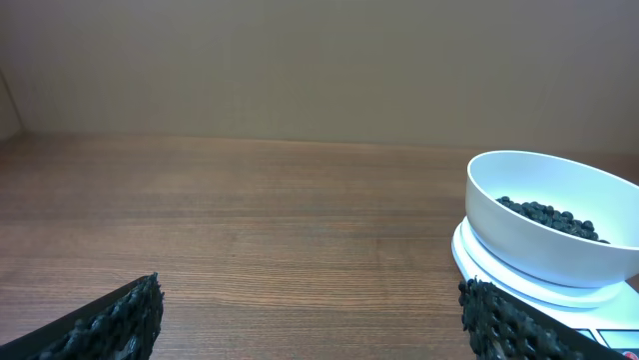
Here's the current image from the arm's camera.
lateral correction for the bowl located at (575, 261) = right
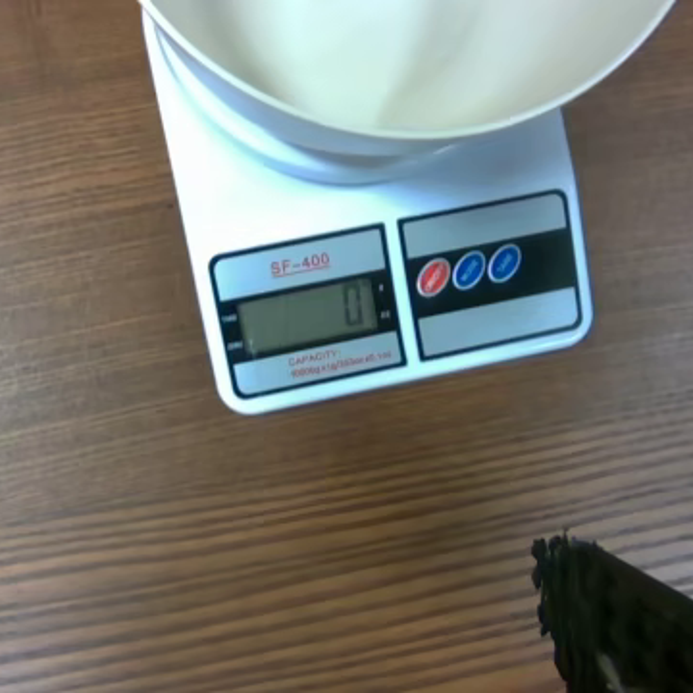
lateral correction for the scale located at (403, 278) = right
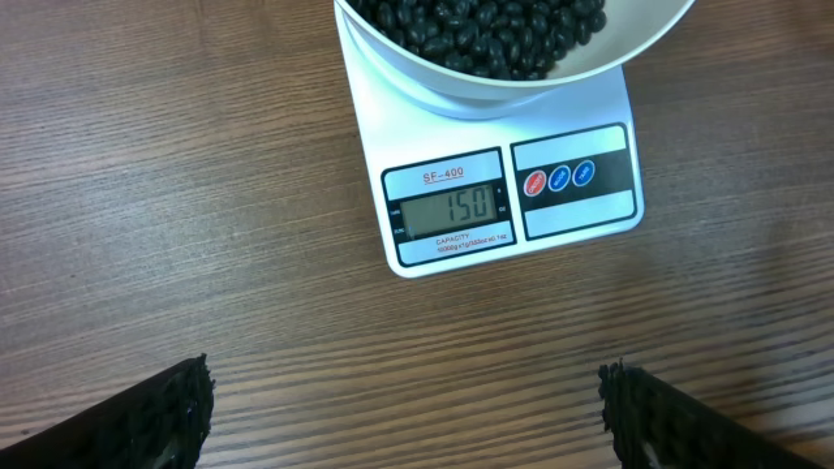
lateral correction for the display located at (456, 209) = right
